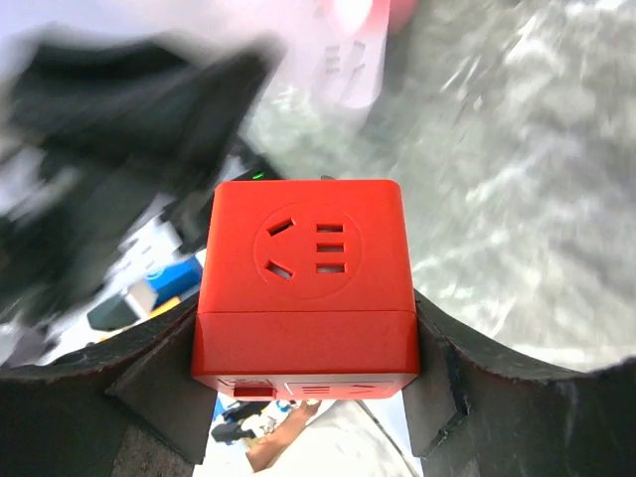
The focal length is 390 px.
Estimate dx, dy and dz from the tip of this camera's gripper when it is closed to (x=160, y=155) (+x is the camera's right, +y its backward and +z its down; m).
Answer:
(-0.075, -0.041, -0.058)

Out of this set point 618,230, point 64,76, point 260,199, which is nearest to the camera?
point 260,199

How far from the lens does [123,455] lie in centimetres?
7.3

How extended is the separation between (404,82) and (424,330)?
16.1 cm

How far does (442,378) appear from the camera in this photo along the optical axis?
82 mm

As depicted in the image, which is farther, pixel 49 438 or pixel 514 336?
pixel 514 336

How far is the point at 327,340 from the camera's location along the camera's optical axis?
0.101 meters

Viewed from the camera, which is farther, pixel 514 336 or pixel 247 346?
pixel 514 336

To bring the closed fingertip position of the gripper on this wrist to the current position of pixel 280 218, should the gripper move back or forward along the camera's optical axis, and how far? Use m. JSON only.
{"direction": "back", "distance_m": 0.031}

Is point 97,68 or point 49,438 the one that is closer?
point 49,438

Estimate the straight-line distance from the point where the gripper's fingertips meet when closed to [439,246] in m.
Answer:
0.152

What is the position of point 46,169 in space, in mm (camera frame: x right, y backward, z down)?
(-128, -177, -31)

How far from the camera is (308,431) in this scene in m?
1.142

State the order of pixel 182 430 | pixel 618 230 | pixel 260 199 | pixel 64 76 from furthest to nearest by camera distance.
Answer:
pixel 64 76 → pixel 618 230 → pixel 260 199 → pixel 182 430

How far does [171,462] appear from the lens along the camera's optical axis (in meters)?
0.092

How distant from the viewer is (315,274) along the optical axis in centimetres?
10.9

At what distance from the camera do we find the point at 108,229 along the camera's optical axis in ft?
0.714

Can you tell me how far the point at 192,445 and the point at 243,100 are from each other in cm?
14.6

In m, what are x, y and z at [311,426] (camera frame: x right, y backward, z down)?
(-0.041, -1.150, 0.562)

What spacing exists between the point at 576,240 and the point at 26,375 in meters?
0.197

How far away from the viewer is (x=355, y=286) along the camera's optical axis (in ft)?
0.351

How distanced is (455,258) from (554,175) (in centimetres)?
10.8

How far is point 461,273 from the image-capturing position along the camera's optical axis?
0.270 meters

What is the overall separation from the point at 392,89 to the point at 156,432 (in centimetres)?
20.7

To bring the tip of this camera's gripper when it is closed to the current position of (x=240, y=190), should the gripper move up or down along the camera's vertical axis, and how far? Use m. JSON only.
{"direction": "up", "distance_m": 0.033}

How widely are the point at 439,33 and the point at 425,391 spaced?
0.514 feet

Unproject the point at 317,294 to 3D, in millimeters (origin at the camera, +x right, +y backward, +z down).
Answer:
(-2, -106, 16)
